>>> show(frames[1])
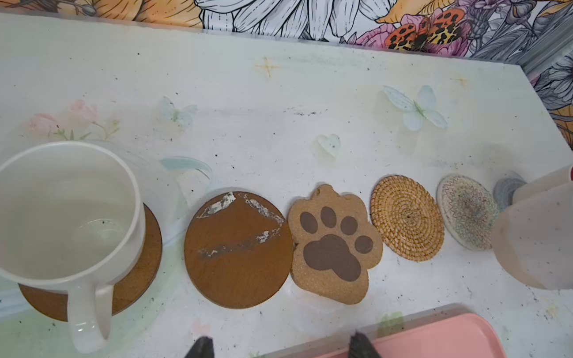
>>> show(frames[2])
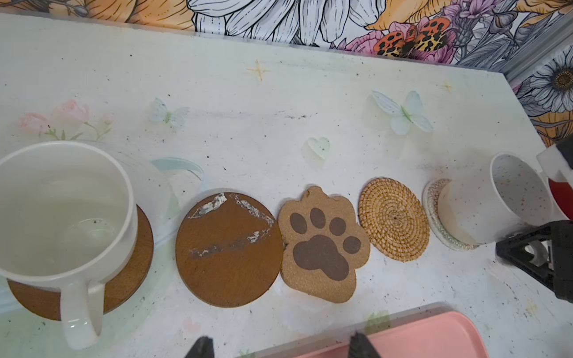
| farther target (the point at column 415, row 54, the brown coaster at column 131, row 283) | The point at column 415, row 54. |
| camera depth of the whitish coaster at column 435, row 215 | 417 millimeters. |
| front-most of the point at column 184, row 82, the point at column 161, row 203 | The point at column 161, row 203. |
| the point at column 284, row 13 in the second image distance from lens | 457 millimeters. |
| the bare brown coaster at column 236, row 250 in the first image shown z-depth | 291 millimeters. |
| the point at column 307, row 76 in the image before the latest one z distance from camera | 441 millimeters. |
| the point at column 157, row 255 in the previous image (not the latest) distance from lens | 268 millimeters. |
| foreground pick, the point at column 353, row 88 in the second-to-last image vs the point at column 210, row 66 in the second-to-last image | The point at column 210, row 66 in the second-to-last image. |
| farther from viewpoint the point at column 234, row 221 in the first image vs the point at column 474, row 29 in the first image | The point at column 474, row 29 in the first image. |
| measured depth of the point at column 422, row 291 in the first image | 348 millimeters. |
